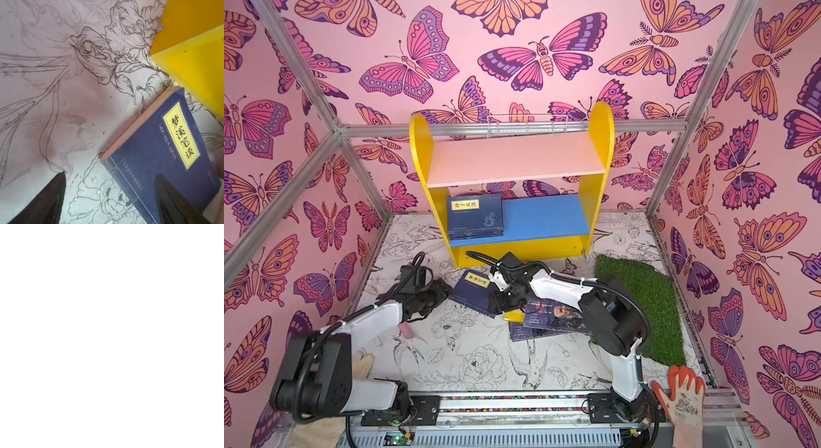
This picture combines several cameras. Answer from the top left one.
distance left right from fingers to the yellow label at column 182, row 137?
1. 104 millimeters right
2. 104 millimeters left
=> 1
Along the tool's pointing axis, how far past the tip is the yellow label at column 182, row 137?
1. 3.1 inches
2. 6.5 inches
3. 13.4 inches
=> 1
